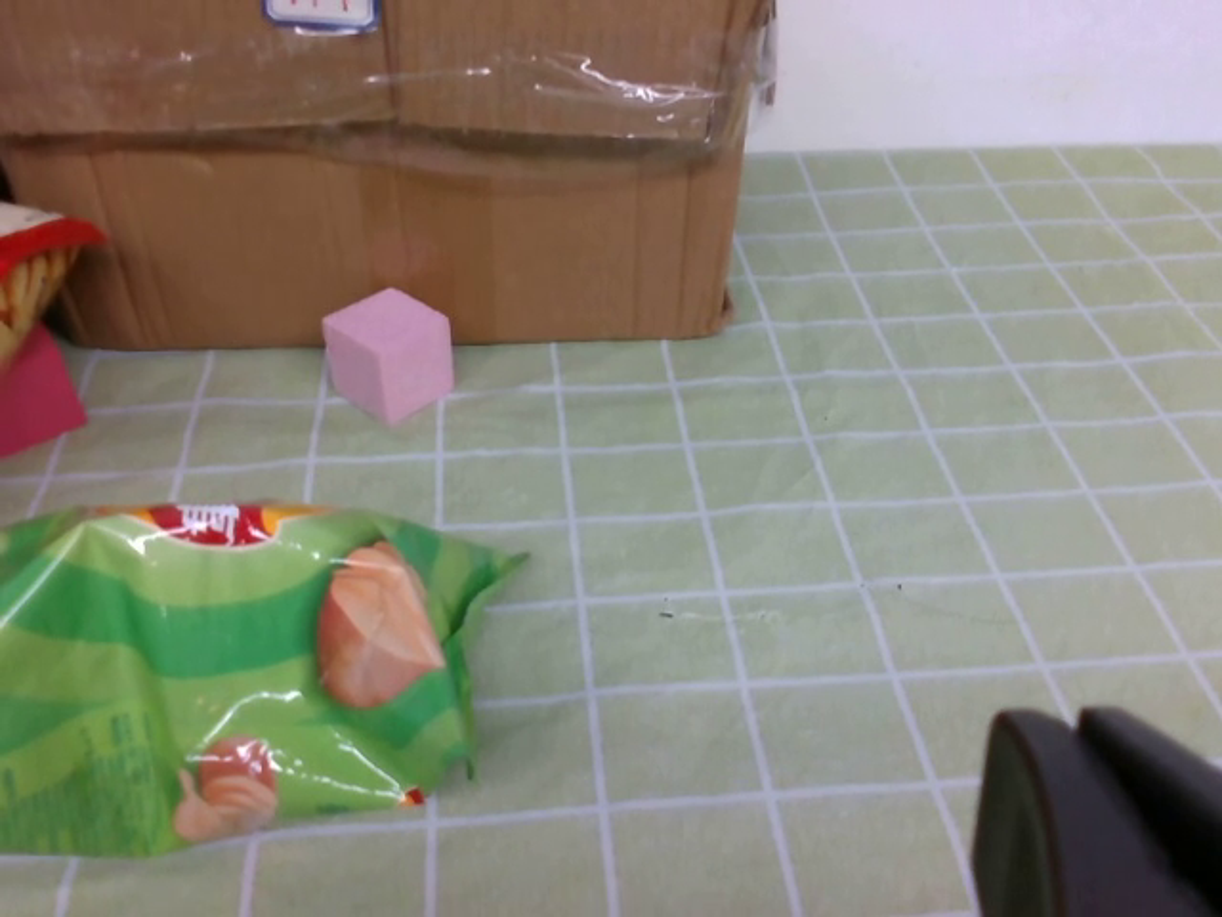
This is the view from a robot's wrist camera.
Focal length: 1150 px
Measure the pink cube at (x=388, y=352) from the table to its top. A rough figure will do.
~0.03 m.
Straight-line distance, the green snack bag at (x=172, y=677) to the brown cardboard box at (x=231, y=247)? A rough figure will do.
~0.22 m.
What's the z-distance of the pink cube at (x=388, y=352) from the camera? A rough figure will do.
~0.45 m.
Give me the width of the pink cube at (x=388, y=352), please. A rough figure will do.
~0.05 m.
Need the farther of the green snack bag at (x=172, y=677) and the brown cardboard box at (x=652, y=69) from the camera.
The brown cardboard box.
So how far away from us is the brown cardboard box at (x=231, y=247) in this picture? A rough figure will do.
~0.47 m.
